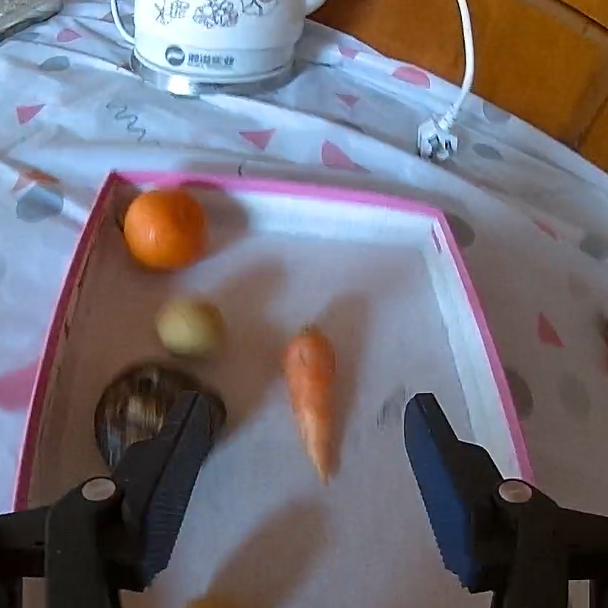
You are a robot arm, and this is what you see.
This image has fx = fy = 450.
the small pale fruit at <191, 326> measured width ... 0.029 m
the carrot at <310, 362> depth (from camera) ... 0.180 m
